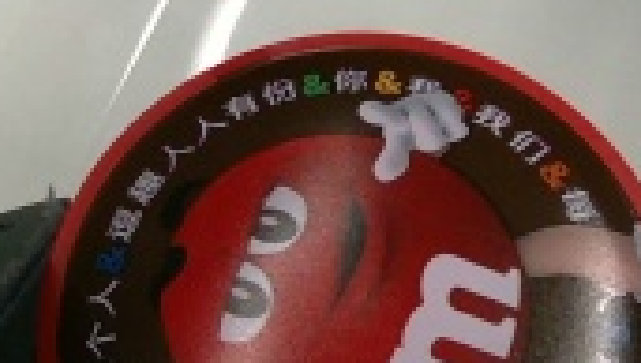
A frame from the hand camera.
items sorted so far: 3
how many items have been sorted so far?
3 items so far
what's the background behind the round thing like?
it's a pale, glossy surface with bright streaks of reflected light.
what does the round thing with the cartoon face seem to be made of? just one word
metal
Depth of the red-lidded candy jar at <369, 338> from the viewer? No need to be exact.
Roughly 7 cm.
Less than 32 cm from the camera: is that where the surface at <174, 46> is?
Yes.
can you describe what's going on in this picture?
a round red item with a cartoon m&m's candy character on it fills most of the view, with chinese characters and colorful ampersands around a dark brown band. behind it is a pale, shiny surface, and something dark pokes in at the left edge.
